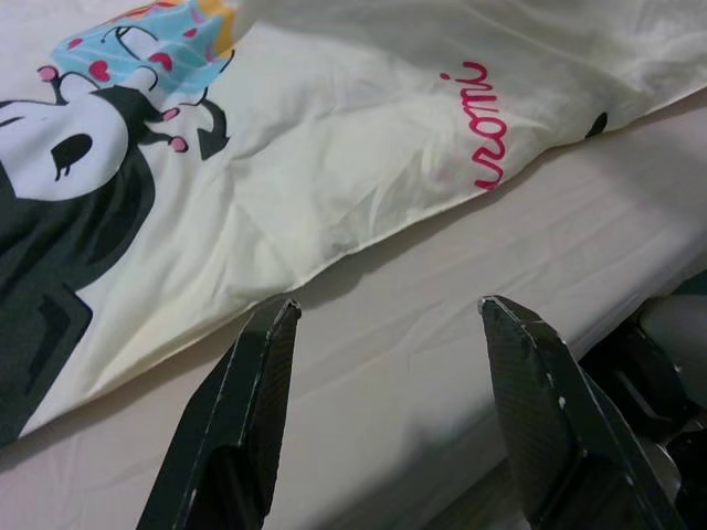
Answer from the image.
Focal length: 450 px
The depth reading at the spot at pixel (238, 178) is 24.0 centimeters.
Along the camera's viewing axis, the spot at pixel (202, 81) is 27.2 centimeters out.
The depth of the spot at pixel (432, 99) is 26.6 centimeters.
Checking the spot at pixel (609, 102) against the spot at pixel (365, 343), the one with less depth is the spot at pixel (365, 343).
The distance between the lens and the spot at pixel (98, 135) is 23.5 centimeters.
